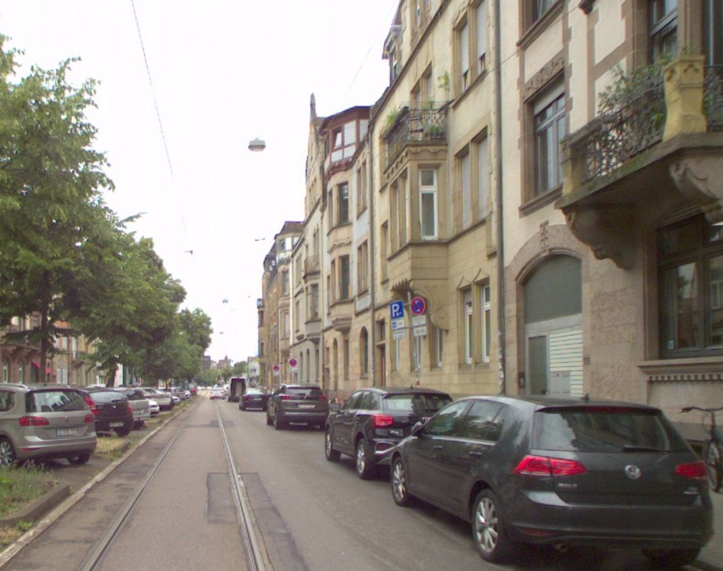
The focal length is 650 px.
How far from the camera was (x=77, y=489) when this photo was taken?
8209mm

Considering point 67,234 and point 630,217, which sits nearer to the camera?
point 67,234

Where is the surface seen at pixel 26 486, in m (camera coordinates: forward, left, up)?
(7.35, 4.23, -2.48)

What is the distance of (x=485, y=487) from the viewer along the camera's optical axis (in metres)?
6.10

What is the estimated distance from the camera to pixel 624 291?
1168cm

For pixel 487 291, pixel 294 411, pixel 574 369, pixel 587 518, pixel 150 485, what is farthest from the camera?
pixel 294 411

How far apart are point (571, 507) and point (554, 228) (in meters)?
9.57

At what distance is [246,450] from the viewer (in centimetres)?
1434

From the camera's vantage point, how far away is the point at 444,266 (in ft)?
65.4

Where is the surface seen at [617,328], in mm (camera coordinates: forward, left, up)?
(11774, -3873, -758)

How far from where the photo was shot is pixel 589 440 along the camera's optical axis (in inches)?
224

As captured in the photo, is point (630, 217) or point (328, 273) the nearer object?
point (630, 217)

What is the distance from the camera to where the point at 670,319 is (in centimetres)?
1131

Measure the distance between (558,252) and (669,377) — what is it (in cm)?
432

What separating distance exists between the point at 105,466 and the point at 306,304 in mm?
31930

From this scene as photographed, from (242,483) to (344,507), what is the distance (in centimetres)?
249

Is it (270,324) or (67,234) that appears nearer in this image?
(67,234)

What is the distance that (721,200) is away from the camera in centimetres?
918

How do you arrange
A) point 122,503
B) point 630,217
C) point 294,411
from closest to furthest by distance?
1. point 122,503
2. point 630,217
3. point 294,411

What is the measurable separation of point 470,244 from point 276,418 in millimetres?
8470

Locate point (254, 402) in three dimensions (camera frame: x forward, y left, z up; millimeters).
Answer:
(39639, 6716, -7073)

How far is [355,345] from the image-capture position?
31297 millimetres

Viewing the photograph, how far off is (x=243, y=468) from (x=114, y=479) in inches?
94.9
